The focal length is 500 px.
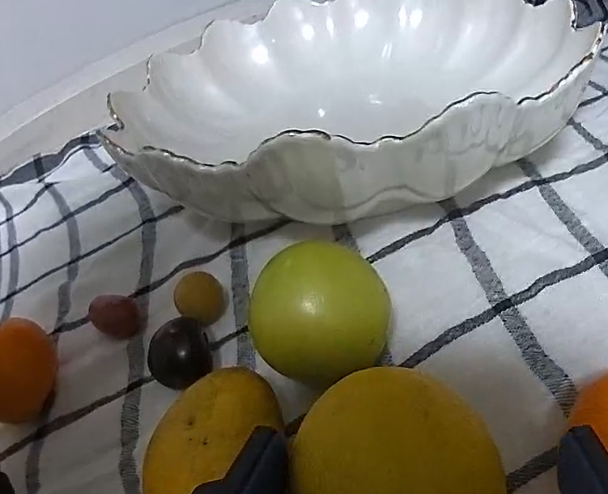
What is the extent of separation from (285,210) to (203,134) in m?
0.145

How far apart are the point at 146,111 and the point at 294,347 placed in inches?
8.44

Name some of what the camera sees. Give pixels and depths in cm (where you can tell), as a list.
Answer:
- large yellow citrus fruit (398, 483): 9.1 cm
- white scalloped bowl (350, 133)
- mango (207, 432): 13.4 cm
- green apple (320, 310): 15.2 cm

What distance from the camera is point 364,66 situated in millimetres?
363

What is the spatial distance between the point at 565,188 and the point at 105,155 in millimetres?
350

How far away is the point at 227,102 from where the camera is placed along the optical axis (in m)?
0.355

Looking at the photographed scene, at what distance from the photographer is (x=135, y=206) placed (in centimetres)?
31.4

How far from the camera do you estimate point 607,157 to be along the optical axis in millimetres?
236

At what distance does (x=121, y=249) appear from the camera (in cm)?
28.2

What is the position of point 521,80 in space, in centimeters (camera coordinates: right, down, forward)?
(13.0, -10.8, 28.0)

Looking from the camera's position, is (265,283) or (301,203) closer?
(265,283)

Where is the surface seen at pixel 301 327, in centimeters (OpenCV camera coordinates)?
(-0.1, 2.4, 15.2)

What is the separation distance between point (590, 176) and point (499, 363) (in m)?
0.129

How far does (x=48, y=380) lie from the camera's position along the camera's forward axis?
198mm

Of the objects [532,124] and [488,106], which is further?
[532,124]

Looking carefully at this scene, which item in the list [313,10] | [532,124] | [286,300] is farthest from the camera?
[313,10]

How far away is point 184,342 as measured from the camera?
184 mm

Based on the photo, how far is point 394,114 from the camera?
1.003 ft
